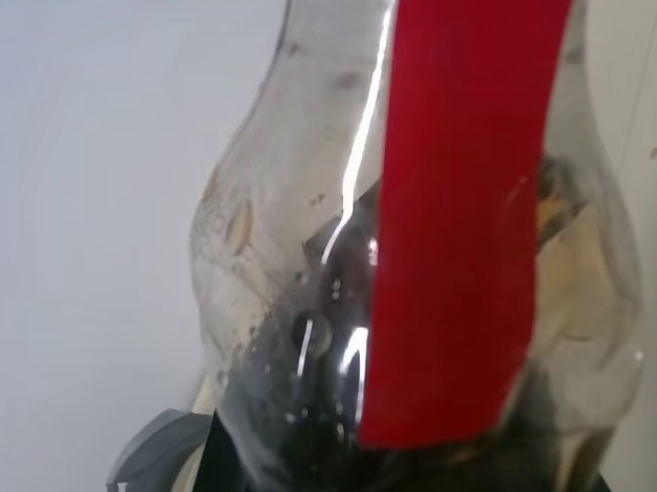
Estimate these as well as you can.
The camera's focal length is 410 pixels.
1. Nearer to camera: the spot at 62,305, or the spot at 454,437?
I'd say the spot at 454,437.
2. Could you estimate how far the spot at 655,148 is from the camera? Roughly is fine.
Somewhere near 24 cm.
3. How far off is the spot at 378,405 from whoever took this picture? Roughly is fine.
That's 11 cm.
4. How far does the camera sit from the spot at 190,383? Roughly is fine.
It's about 50 cm away.
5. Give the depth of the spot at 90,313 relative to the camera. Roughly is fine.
That's 44 cm.
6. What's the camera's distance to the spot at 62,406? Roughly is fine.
Close to 42 cm.
